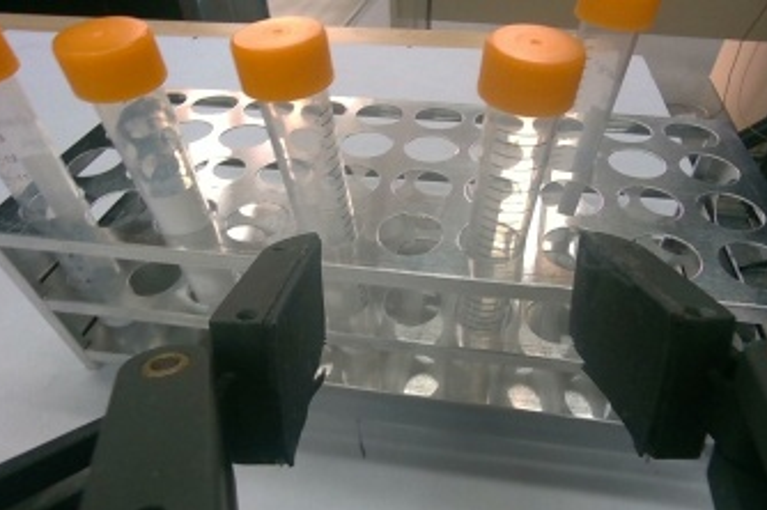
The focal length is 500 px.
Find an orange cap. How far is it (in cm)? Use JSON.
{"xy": [106, 51], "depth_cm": 10.5}
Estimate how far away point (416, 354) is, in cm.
15.5
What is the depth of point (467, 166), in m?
0.171
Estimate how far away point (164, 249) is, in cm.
14.2
